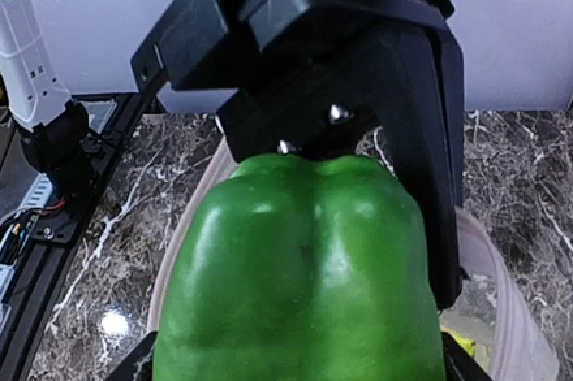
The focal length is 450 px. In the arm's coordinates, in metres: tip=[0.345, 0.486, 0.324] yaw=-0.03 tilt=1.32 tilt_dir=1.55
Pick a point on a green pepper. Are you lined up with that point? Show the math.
Green pepper: at (300, 337)
Spot straight below the gripper: (299, 357)
Error right in the image ≈ 0.002 m
Error up in the image ≈ -0.005 m, after correcting for the viewing angle (in raw pixels, the point is above the landing spot)
Image right, in the arm's axes = (cos(yaw), sin(yaw)) = (cos(-0.03), sin(-0.03)) = (1.000, -0.030)
Image up, in the arm's axes = (-sin(yaw), cos(yaw)) = (0.030, 1.000)
Move = error right × image right + error up × image up = 0.002 × (1.000, -0.030) + (-0.005) × (0.030, 1.000) = (0.002, -0.005) m
Goal = tip + move = (0.345, 0.486) + (0.002, -0.005) = (0.347, 0.481) m
Length of the move = √(0.002² + (-0.005)²) = 0.005 m
Lined up (within 0.02 m)? 0.005 < 0.02, so yes
